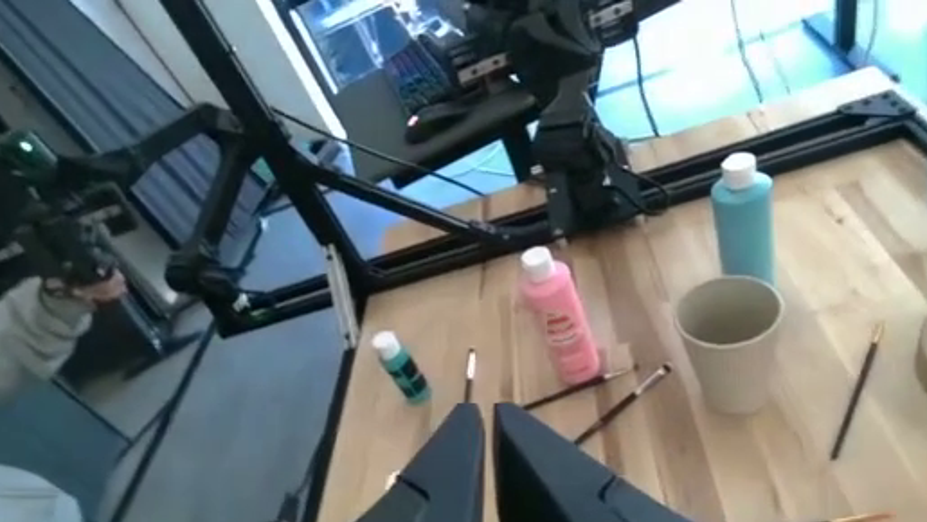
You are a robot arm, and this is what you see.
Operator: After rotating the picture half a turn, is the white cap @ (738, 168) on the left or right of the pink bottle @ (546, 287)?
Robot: left
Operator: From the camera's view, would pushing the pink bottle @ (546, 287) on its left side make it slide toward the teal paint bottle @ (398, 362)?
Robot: no
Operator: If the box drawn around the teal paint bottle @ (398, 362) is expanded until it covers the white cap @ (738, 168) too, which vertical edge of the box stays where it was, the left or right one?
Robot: left
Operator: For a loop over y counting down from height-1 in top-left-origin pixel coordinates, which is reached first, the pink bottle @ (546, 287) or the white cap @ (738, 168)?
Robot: the pink bottle
